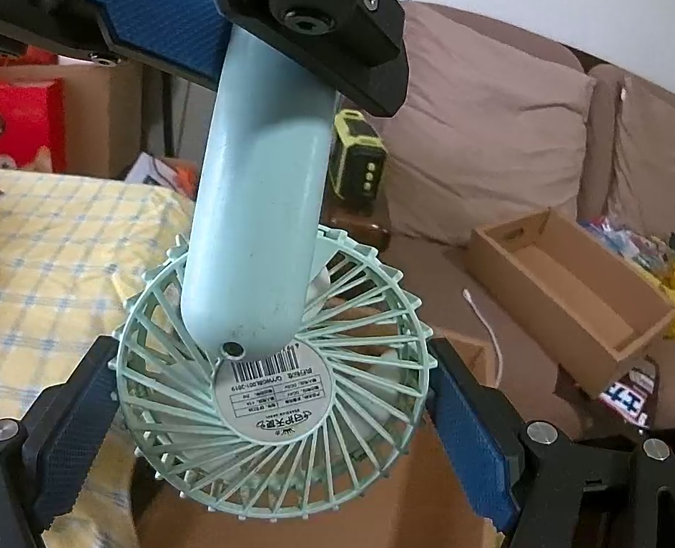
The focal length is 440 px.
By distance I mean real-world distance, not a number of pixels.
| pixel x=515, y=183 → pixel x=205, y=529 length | 85.7 centimeters |
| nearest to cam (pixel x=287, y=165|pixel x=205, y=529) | Pixel x=287, y=165 |
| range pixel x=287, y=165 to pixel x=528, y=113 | 99.5 centimeters |
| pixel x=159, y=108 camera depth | 99.8 centimeters |
